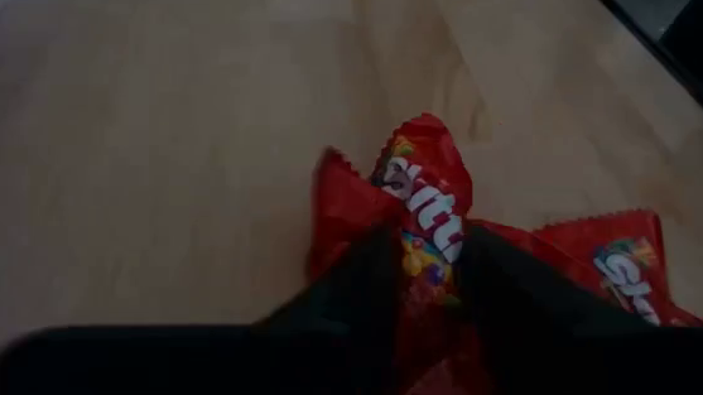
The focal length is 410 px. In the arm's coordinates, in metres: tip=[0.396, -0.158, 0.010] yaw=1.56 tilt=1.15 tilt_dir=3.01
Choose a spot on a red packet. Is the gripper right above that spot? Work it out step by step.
Red packet: pixel (422, 201)
Where the gripper would land: (432, 245)
Gap right in the picture ~ -0.006 m
Gap up in the picture ~ 0.005 m
Picture right, in the arm's axes = (cos(yaw), sin(yaw)) = (cos(1.56), sin(1.56)) = (0.011, 1.000)
Picture up, in the arm's axes = (-sin(yaw), cos(yaw)) = (-1.000, 0.011)
Move = gap right * picture right + gap up * picture up = -0.006 * (0.011, 1.000) + 0.005 * (-1.000, 0.011) = (-0.005, -0.006) m
Goal = tip + move = (0.396, -0.158) + (-0.005, -0.006) = (0.391, -0.164) m
Length of the move = sqrt((-0.005)**2 + (-0.006)**2) = 0.008 m
Lined up (within 0.02 m)? 0.008 < 0.02, so yes
